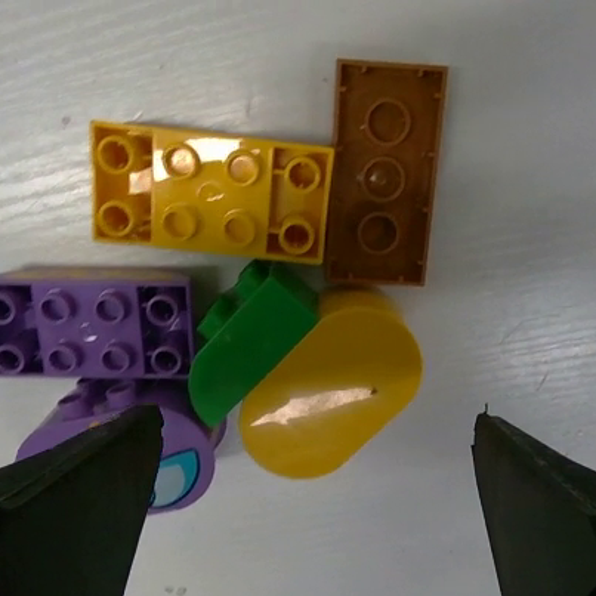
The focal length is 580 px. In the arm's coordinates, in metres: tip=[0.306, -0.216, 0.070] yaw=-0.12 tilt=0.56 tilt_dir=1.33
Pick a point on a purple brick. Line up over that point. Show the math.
Purple brick: pixel (59, 321)
Where the gripper would land: (311, 388)
Error right in the picture ~ -0.074 m
Error up in the picture ~ 0.019 m
Picture right, in the arm's axes = (cos(yaw), sin(yaw)) = (cos(-0.12), sin(-0.12)) = (0.993, -0.120)
Picture up, in the arm's axes = (-sin(yaw), cos(yaw)) = (0.120, 0.993)
Move = error right * picture right + error up * picture up = -0.074 * (0.993, -0.120) + 0.019 * (0.120, 0.993) = (-0.071, 0.028) m
New position = tip + move = (0.306, -0.216) + (-0.071, 0.028) = (0.235, -0.188) m
Distance to move = sqrt((-0.071)**2 + 0.028**2) = 0.076 m
Lined up to begin with (within 0.02 m)? 0.076 >= 0.02, so no
